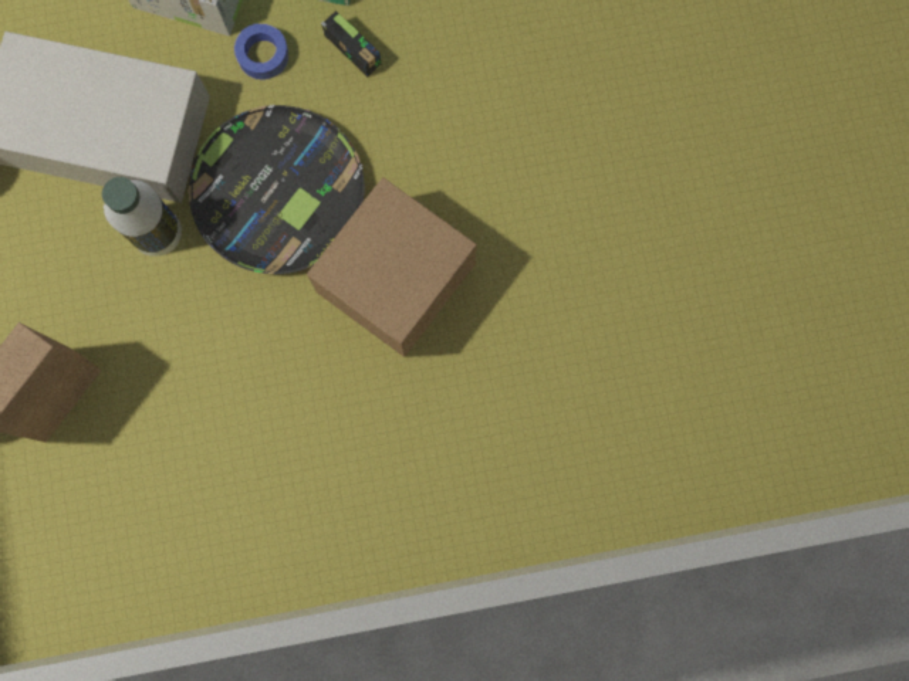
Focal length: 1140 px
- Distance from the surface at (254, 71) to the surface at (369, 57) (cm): 11.5
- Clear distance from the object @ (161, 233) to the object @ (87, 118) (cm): 0.9
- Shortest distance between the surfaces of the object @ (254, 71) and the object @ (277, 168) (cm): 3.4
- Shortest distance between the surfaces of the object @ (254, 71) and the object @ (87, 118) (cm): 4.2
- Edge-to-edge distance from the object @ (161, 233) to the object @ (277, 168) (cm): 1.6
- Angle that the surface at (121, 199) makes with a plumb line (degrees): 89
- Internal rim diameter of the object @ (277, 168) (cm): 16.6
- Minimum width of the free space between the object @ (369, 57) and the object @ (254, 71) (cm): 3.9
